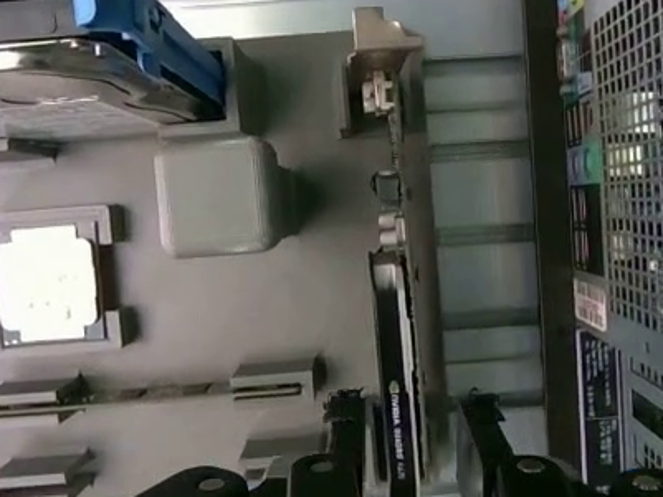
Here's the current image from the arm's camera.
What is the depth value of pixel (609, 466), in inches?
11.2 in
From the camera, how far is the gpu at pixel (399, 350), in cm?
22.8 cm
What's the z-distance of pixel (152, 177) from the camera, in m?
0.305 m
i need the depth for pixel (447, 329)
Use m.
0.307 m
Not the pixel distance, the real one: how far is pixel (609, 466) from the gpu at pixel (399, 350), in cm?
13.1 cm
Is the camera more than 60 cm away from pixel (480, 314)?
no
